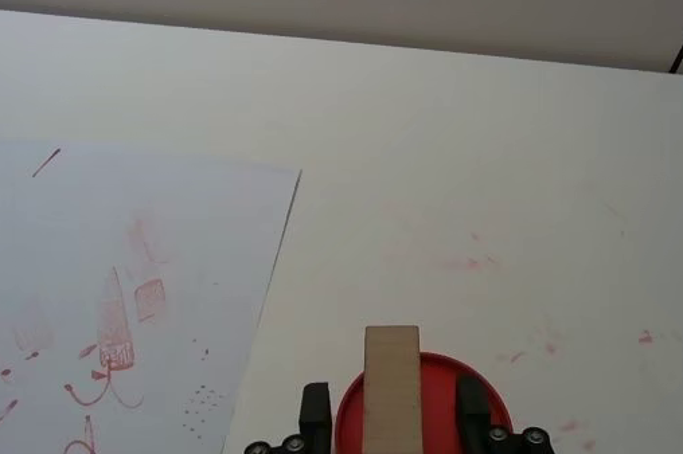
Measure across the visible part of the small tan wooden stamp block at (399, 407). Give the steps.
True size ≈ 1.7 cm
Endpoints: (363, 407), (421, 407)
Size in pixels = 421 − 363 = 58 px
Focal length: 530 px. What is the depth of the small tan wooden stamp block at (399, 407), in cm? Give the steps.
Depth = focal length × true size ÷ size in pixels = 530 × 1.7 ÷ 58 = 15.5 cm
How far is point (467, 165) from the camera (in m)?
0.283
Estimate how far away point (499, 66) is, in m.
0.326
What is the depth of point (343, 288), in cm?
24.3
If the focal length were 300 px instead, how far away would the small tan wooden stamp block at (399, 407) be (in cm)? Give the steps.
Depth = focal length × true size ÷ size in pixels = 300 × 1.7 ÷ 58 = 8.8 cm
